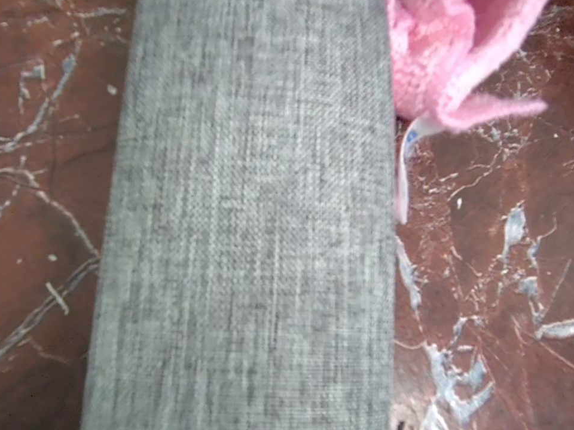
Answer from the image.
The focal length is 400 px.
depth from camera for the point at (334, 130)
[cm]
Estimated at 7.8 centimetres.
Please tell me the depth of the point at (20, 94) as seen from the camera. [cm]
Close to 10.7 centimetres.
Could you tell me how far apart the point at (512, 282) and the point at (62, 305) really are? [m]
Straight line: 0.139 metres.
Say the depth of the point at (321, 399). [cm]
Close to 6.9 centimetres.
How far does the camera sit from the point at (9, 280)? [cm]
I'd say 9.5 centimetres.
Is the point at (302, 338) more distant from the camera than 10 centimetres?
No
